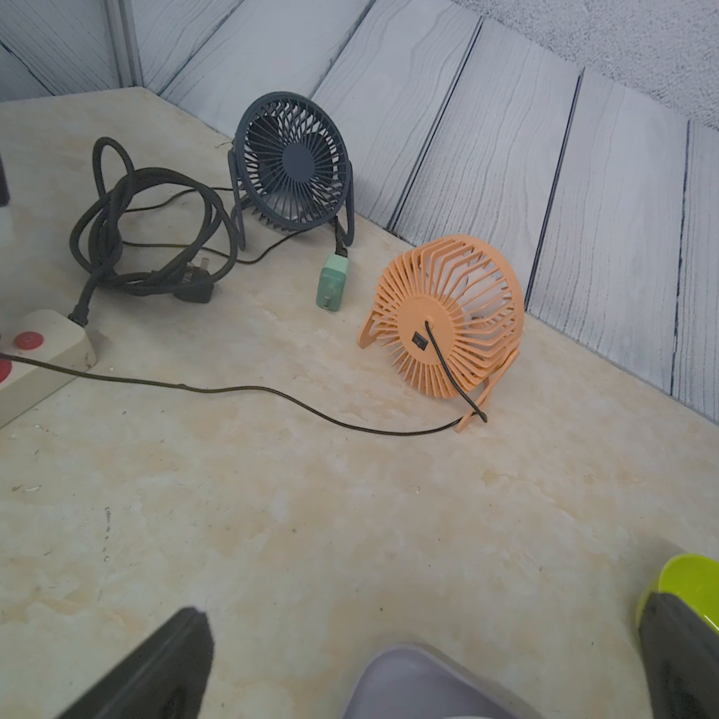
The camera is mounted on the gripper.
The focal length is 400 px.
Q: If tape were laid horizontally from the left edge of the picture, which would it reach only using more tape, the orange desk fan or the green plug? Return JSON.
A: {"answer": "the orange desk fan"}
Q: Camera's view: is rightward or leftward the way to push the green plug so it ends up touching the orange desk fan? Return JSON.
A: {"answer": "rightward"}
